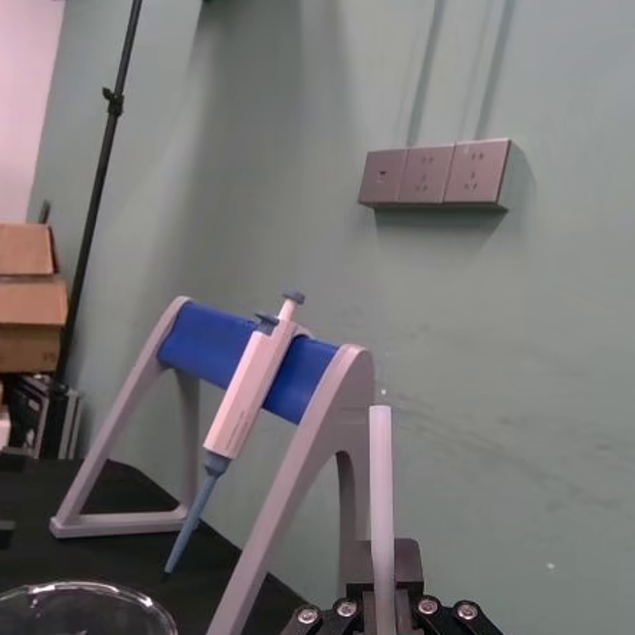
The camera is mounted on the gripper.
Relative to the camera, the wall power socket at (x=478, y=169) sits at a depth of 77 centimetres.
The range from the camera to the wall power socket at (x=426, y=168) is 84 centimetres.
